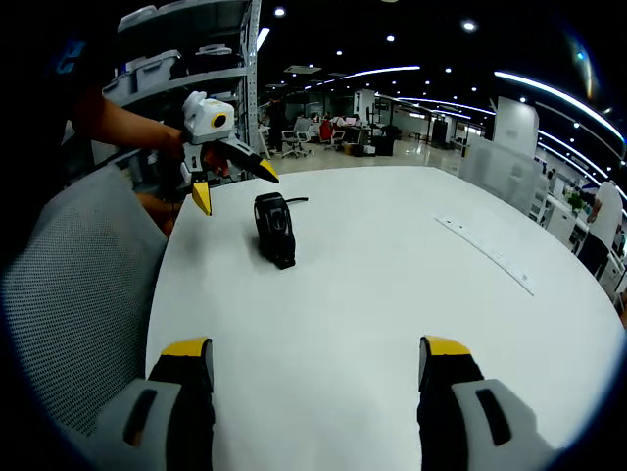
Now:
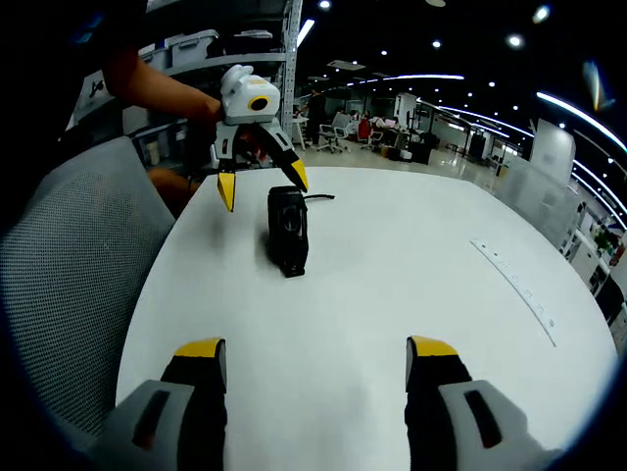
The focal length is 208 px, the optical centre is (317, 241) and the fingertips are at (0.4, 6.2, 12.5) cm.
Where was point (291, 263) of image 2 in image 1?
[283, 256]
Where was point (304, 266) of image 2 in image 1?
[294, 258]
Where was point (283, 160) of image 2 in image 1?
[251, 164]
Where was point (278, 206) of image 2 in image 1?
[265, 210]
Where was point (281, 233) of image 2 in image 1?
[270, 232]
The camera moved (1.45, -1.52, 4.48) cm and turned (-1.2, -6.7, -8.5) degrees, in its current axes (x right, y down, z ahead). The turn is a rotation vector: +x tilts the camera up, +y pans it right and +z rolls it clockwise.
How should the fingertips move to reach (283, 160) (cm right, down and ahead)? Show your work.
Same point in image 1: (251, 164)
Lens distortion: too large to triangulate
Depth ≈ 26.5 cm
Right of the camera ≈ -4.6 cm
Down from the camera ≈ -11.1 cm
From the fingertips = (right, down, depth) − fingertips = (-4.6, -11.1, 26.5) − (0.4, 6.2, 12.5) = (-5.0, -17.3, 14.0) cm
Is that point where the fingertips would close? no
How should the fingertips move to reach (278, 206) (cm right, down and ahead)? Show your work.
Same point in image 1: (265, 210)
Lens distortion: small
Without the rotation = (265, 210) rotated by (1.2, 6.7, 8.5) degrees = (295, 201)
Shift in x = 295 − 278 = 17 px
Pixels from centre = 295 − 317 = -22 px
Depth = (focal length × move right − pixels from centre × move ahead) / shift = (208 × 1.45 − (-22) × 4.48) / 17 = (301.6 − (-98.56)) / 17 = 400.16 / 17 = 23.5 cm
Right of the camera = (x − centre x) × depth / focal length = (278 − 317) × 23.5 / 208 = -4.4 cm
Down from the camera = (y − centre y) × depth / focal length = (206 − 241) × 23.5 / 208 = -4.0 cm
From the fingertips = (right, down, depth) − fingertips = (-4.4, -4.0, 23.5) − (0.4, 6.2, 12.5) = (-4.8, -10.2, 11.0) cm
Is that point where the fingertips would close? no
